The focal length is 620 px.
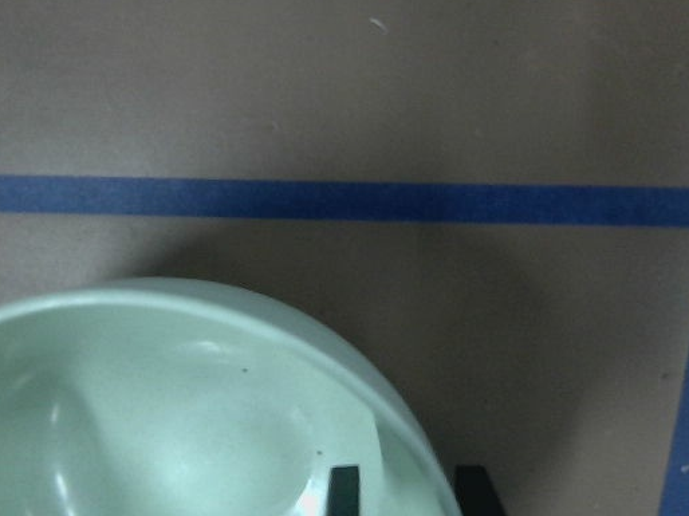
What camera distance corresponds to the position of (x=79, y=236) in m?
0.170

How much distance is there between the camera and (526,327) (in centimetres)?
16.4

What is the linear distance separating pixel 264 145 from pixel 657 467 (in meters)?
0.140

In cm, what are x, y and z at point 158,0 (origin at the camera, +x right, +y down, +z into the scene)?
(-4.4, -6.1, 15.2)

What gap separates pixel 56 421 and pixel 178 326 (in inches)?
1.64

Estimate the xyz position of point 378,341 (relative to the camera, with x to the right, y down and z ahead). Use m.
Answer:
(0.009, 0.023, 0.169)

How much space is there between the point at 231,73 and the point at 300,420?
0.299 feet

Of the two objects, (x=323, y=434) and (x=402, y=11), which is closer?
(x=402, y=11)

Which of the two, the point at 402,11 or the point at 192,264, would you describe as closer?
the point at 402,11

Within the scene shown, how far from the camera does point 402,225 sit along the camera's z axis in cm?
16.0

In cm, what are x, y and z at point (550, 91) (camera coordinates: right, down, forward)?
(4.9, -4.0, 14.9)

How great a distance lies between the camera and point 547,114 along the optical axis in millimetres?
150

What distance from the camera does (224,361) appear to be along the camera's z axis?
163 mm

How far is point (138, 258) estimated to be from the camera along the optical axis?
170 millimetres

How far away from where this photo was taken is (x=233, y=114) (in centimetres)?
15.7

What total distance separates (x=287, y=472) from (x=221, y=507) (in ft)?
0.075

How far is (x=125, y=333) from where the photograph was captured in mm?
155

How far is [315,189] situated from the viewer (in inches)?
6.30

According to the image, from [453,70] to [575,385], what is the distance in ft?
0.294

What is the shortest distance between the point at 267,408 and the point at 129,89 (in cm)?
8.9
